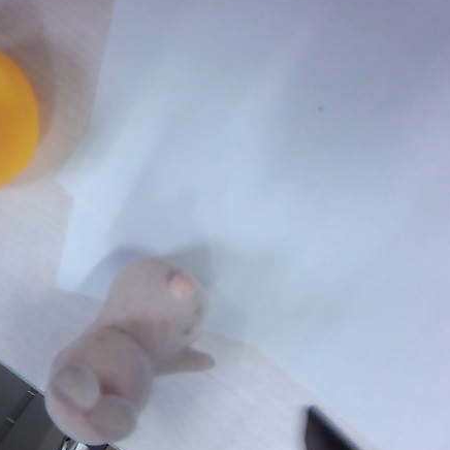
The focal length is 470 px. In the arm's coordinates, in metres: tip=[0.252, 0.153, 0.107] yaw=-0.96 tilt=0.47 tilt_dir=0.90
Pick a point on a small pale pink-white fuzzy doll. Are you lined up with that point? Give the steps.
Small pale pink-white fuzzy doll: pixel (146, 326)
Going straight down, the gripper lands at: (154, 349)
Offset right in the picture ≈ -0.004 m
Offset up in the picture ≈ 0.005 m
Picture right, in the arm's axes = (cos(yaw), sin(yaw)) = (cos(-0.96), sin(-0.96)) = (0.574, -0.819)
Picture up, in the arm's axes = (-sin(yaw), cos(yaw)) = (0.819, 0.574)
Move = offset right * picture right + offset up * picture up = -0.004 * (0.574, -0.819) + 0.005 * (0.819, 0.574) = (0.002, 0.006) m
Target = tip + move = (0.252, 0.153) + (0.002, 0.006) = (0.254, 0.159) m
Length of the move = sqrt(0.002^2 + 0.006^2) = 0.006 m
Lined up (within 0.02 m)? 0.006 < 0.02, so yes
